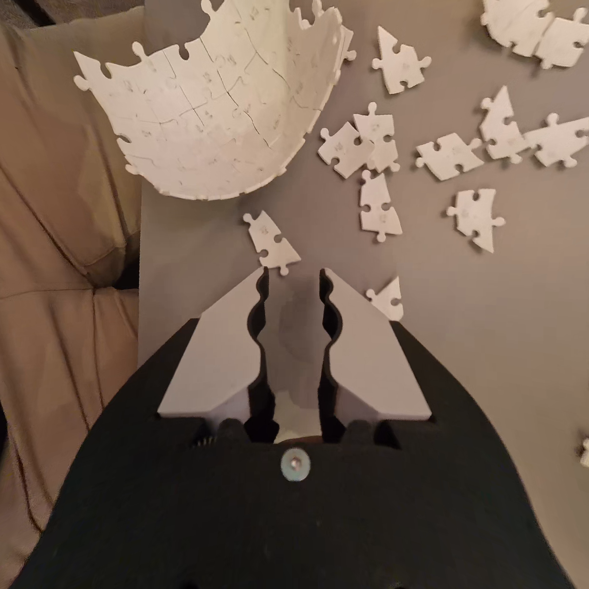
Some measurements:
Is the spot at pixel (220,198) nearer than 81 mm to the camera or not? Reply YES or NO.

NO

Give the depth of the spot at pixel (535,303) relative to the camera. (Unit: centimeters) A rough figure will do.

16 cm

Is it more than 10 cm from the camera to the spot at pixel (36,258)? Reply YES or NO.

YES

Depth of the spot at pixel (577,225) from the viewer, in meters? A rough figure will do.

0.16 m

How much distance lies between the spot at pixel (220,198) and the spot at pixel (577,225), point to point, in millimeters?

227 mm

